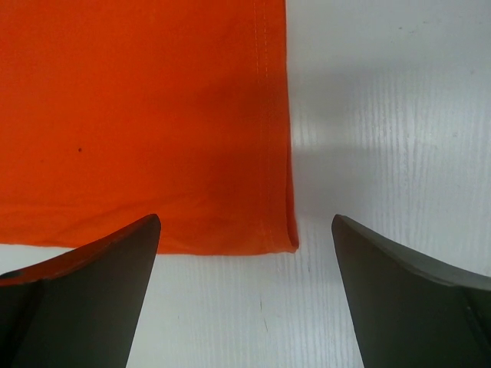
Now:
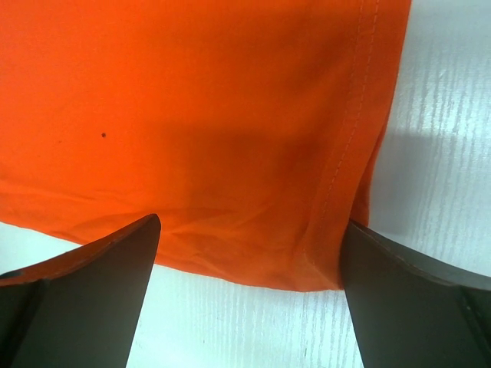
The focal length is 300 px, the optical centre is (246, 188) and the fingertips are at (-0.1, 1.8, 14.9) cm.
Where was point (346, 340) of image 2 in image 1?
[293, 291]
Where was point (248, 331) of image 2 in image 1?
[214, 297]
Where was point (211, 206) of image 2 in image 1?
[173, 195]
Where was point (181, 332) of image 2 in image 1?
[158, 312]
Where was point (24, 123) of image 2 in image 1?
[9, 149]
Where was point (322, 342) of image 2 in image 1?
[275, 295]
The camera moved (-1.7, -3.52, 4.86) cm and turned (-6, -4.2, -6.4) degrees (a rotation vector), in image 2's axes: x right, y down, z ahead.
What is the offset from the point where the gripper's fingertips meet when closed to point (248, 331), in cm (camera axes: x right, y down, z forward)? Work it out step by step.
Match in image 1: (214, 297)
Lens distortion: small
Without the rotation = (214, 297) rotated by (6, 4.2, 6.4) degrees = (227, 259)
Disparity in y = 259 - 331 = -72 px
Pixels from centre = 259 - 188 = 71 px
Depth = (focal length · move down - pixels from centre · move ahead) / disparity = (300 · (-3.52) - 71 · 4.86) / (-72) = (-1056 - 345.06) / (-72) = -1401.06 / (-72) = 19.5 cm
Right of the camera = (x - centre x) · depth / focal length = (248 - 246) · 19.5 / 300 = 0.1 cm
Down from the camera = (y - centre y) · depth / focal length = (331 - 188) · 19.5 / 300 = 9.3 cm
From the fingertips = (right, down, depth) - fingertips = (0.1, 9.3, 19.5) - (-0.1, 1.8, 14.9) = (0.2, 7.5, 4.6) cm
If I closed now, would that point be between the fingertips? no
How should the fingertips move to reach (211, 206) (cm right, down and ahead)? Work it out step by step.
Match in image 1: (173, 195)
Lens distortion: small
Without the rotation = (173, 195) rotated by (6, 4.2, 6.4) degrees = (197, 157)
Disparity in y = 157 - 206 = -49 px
Pixels from centre = 157 - 188 = -31 px
Depth = (focal length · move down - pixels from centre · move ahead) / disparity = (300 · (-3.52) - (-31) · 4.86) / (-49) = (-1056 - (-150.66)) / (-49) = -905.34 / (-49) = 18.5 cm
Right of the camera = (x - centre x) · depth / focal length = (211 - 246) · 18.5 / 300 = -2.2 cm
Down from the camera = (y - centre y) · depth / focal length = (206 - 188) · 18.5 / 300 = 1.1 cm
From the fingertips = (right, down, depth) - fingertips = (-2.2, 1.1, 18.5) - (-0.1, 1.8, 14.9) = (-2.1, -0.7, 3.6) cm
If I closed now, would that point be between the fingertips? no
